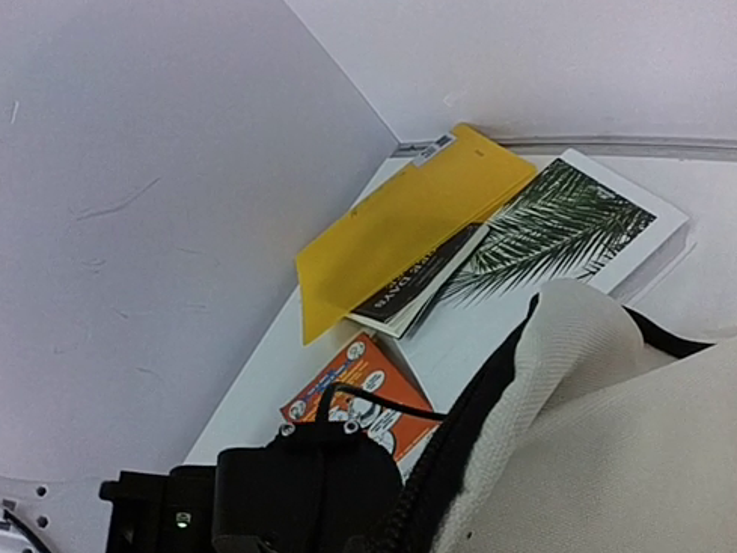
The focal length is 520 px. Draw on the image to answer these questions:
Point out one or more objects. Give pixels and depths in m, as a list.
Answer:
- dark book (416,285): 0.512 m

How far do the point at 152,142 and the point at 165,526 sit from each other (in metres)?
0.531

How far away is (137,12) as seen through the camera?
0.569m

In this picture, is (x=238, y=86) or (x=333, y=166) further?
(x=333, y=166)

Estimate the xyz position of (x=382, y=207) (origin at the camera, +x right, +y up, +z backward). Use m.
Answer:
(0.018, 0.094, -0.703)

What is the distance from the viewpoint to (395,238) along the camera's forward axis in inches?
24.00

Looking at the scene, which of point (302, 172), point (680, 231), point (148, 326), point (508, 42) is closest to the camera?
point (680, 231)

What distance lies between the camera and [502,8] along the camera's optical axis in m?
0.504

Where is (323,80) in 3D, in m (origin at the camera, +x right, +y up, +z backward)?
(-0.071, 0.300, -0.759)

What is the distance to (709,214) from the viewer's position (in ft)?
1.320

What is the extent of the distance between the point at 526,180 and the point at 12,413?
675 mm

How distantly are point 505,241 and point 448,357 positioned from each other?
12.8cm

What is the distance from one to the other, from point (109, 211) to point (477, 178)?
45.1cm

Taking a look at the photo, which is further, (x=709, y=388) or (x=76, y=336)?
(x=76, y=336)

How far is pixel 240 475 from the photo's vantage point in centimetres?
17.0

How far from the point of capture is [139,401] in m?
0.645

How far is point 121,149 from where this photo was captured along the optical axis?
59.1 centimetres

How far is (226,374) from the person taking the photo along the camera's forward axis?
28.52 inches
